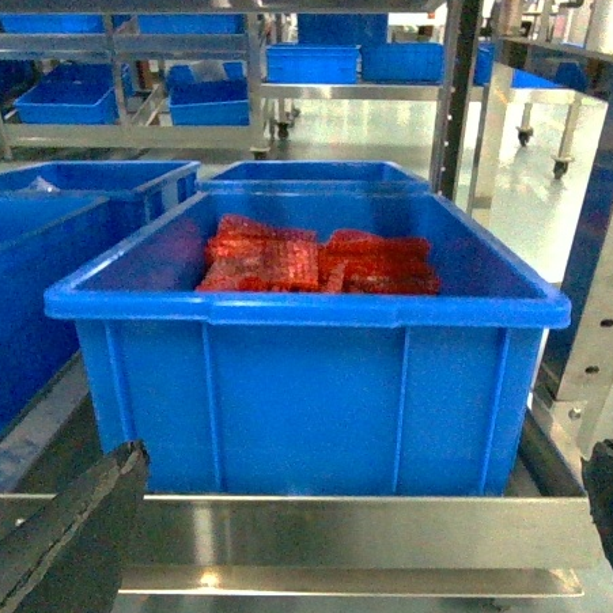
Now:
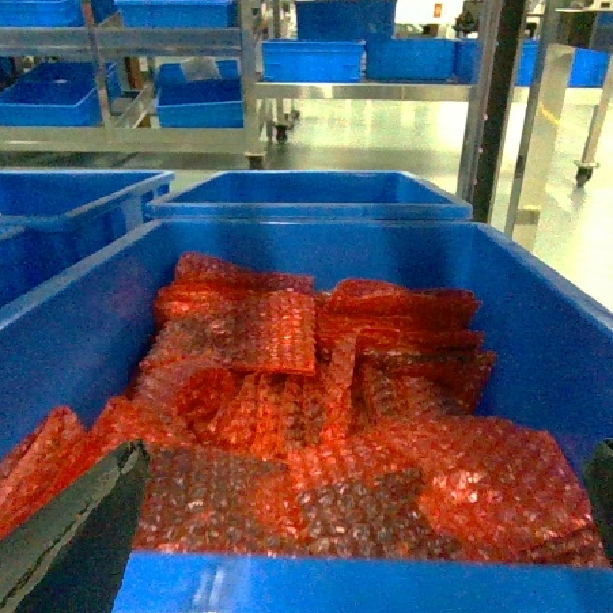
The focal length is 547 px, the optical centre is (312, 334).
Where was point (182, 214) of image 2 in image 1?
[221, 188]
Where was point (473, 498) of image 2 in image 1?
hidden
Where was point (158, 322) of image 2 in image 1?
[208, 261]
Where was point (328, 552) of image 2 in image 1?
hidden
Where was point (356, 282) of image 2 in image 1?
[346, 231]
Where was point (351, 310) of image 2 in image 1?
[342, 251]
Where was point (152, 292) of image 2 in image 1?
[203, 241]
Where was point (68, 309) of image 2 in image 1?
[166, 238]
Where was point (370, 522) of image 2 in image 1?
hidden
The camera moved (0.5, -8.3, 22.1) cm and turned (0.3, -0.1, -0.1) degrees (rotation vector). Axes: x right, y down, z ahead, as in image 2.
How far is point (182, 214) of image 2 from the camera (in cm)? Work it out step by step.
In image 1: (221, 188)
Lens distortion: small
Without the rotation = (221, 188) rotated by (-0.3, 0.1, 0.1) degrees = (222, 191)
Disparity in x = 222 - 182 = 40 px
Pixels from centre = 222 - 312 = -90 px
Depth = (focal length * move right - pixels from centre * move ahead) / disparity = (547 * 0.5 - (-90) * 22.1) / 40 = (273.5 - (-1989)) / 40 = 2262.5 / 40 = 56.6 cm
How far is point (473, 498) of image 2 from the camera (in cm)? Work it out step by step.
In image 1: hidden, so can't triangulate
Depth by eye ~ 26.0 cm
